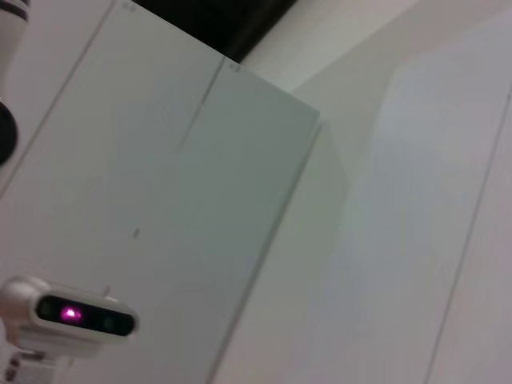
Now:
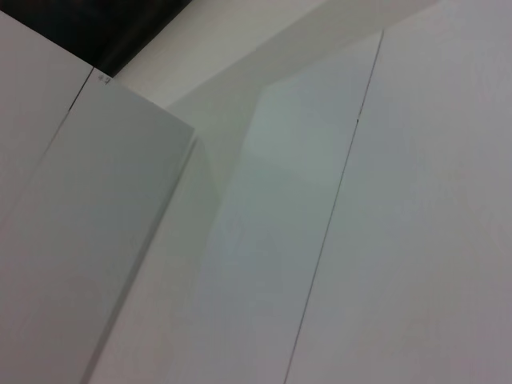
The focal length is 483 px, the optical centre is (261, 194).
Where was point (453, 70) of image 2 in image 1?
out of view
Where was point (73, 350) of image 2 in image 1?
[207, 323]
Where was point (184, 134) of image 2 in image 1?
[309, 118]
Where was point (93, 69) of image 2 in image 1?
[224, 58]
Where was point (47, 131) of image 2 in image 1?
[184, 119]
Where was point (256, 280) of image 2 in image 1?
[388, 268]
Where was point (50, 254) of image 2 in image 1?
[187, 233]
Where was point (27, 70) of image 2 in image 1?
[167, 62]
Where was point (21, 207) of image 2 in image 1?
[162, 189]
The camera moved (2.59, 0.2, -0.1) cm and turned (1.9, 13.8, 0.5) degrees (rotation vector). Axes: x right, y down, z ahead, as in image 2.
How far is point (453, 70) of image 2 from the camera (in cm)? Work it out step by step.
Same point in image 1: out of view, so can't triangulate
Depth: about 74.7 cm
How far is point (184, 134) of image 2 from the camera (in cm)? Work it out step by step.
Same point in image 1: (309, 118)
Lens distortion: small
Without the rotation = (309, 118) rotated by (-1.9, -13.8, -0.5) degrees = (191, 134)
Parallax in x = 191 - 184 = 7 px, too small to triangulate
Depth: about 163.9 cm
